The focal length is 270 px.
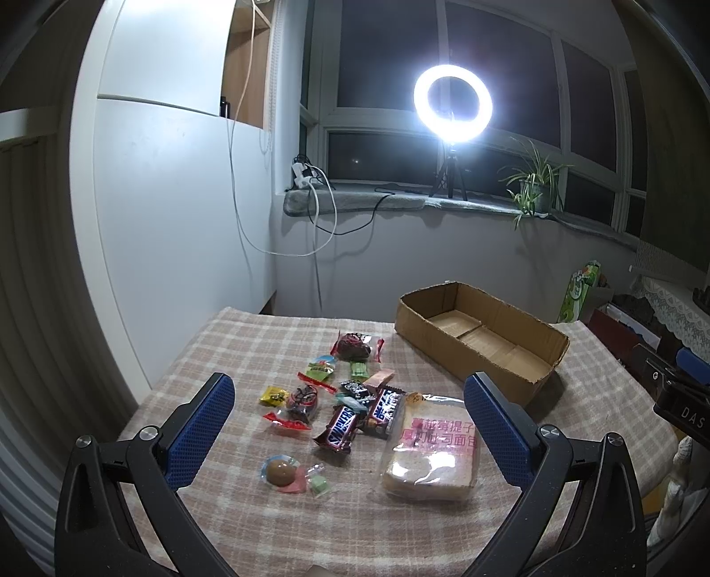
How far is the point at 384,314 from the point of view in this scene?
92.4 centimetres

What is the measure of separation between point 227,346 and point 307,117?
3.832 feet

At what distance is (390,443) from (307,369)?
16.4 centimetres

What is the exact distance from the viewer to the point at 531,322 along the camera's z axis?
0.385 m

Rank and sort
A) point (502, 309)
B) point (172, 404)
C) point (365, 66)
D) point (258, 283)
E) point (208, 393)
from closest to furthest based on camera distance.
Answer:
point (208, 393) → point (172, 404) → point (502, 309) → point (258, 283) → point (365, 66)

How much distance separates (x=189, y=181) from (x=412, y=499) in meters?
0.533

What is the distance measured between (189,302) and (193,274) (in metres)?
0.049

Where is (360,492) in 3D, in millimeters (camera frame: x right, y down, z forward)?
(9, 182, 206)

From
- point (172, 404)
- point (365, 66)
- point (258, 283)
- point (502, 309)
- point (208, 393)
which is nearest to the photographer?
point (208, 393)

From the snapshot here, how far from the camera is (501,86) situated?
1.114 metres

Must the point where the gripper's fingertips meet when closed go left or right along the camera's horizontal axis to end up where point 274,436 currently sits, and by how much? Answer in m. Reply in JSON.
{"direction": "left", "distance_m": 0.082}

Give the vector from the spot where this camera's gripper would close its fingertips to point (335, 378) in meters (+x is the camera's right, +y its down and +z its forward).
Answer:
(-0.020, 0.078, 0.227)

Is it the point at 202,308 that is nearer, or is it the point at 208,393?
the point at 208,393

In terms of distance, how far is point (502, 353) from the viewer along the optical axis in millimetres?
395

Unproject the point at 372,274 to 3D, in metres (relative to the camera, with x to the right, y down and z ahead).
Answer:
(0.069, -0.065, 0.872)

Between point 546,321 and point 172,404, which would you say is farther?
point 546,321

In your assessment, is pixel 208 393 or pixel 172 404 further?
pixel 172 404

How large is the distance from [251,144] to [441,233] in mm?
603

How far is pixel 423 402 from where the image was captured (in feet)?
0.885

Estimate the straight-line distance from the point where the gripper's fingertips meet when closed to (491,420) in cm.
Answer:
7.2

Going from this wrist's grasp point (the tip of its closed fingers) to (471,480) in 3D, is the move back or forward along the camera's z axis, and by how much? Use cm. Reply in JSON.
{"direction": "forward", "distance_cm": 5.2}

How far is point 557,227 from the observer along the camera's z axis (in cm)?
74.5

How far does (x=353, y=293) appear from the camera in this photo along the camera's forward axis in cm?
90.2

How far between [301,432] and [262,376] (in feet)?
0.367

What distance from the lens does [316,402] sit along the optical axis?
0.291 m

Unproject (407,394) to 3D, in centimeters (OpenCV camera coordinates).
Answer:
(7.1, 12.3, 31.9)

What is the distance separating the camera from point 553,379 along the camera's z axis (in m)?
0.331
